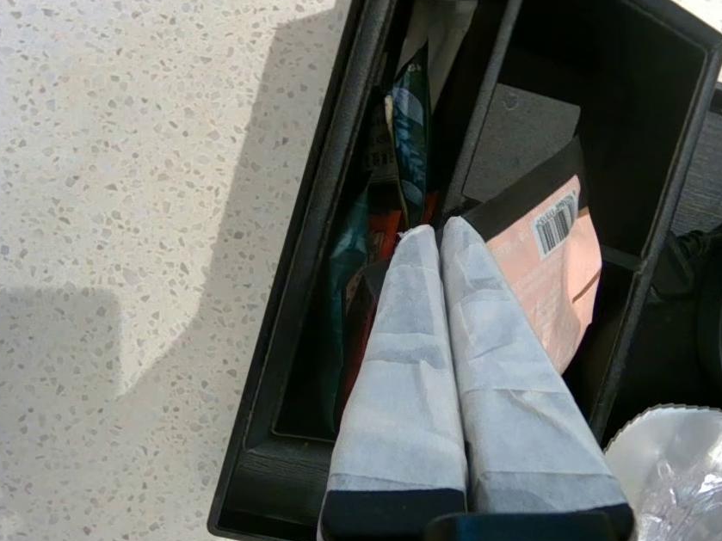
What is the depth value of the pale pink sachet near (553, 281)?
Somewhere near 16.7 centimetres.
Report the depth value at pixel (614, 173).
Looks like 20.9 centimetres.
Checking: how far is pixel (27, 142) from my camera right now?
That's 23.8 centimetres.
distance camera pixel (71, 123)
The depth is 23.9 centimetres.
Pixel (89, 142) vs pixel (342, 232): is the first one farther from the camera?
Yep
